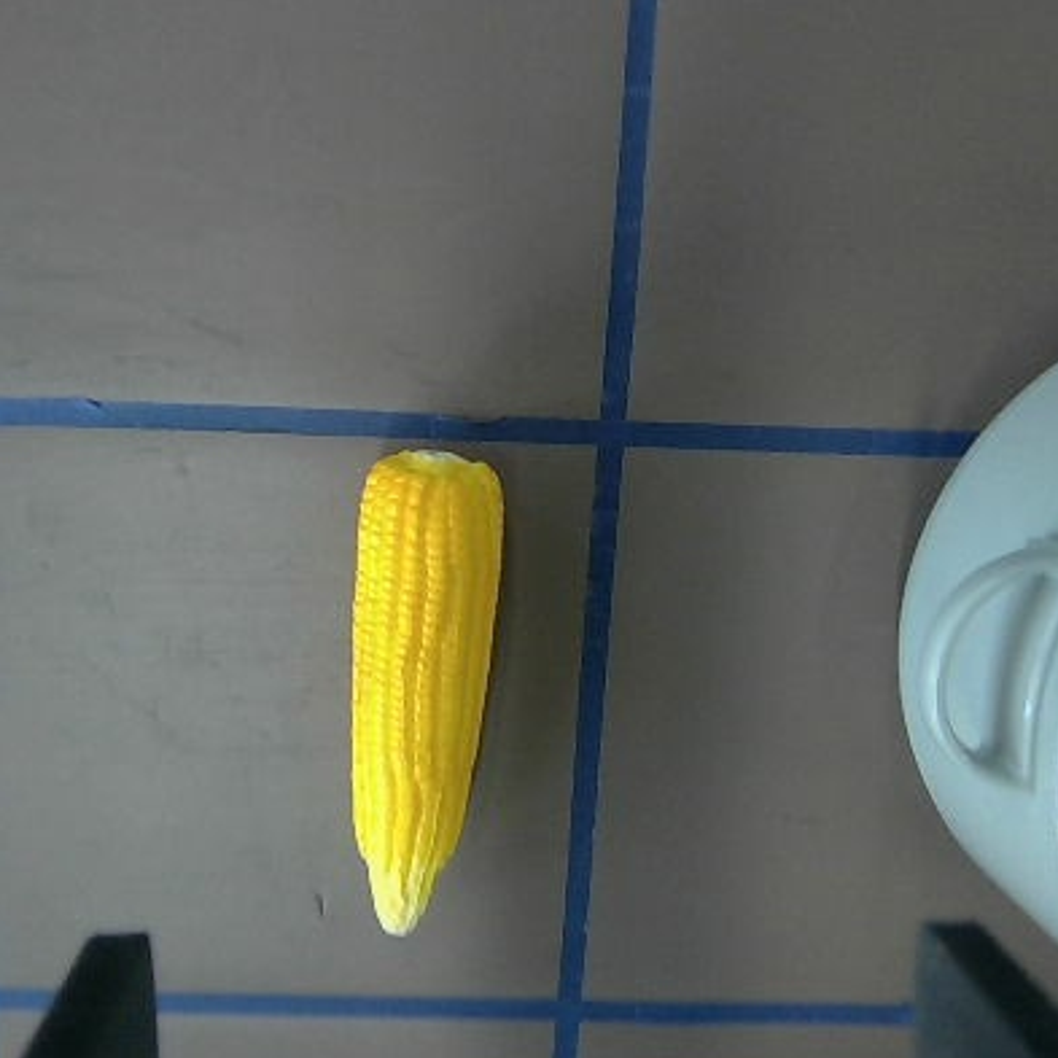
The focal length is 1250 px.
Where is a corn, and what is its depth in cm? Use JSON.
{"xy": [429, 504], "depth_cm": 42.0}
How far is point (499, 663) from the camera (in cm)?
48.0
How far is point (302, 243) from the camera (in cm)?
44.3
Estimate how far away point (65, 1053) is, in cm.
11.8
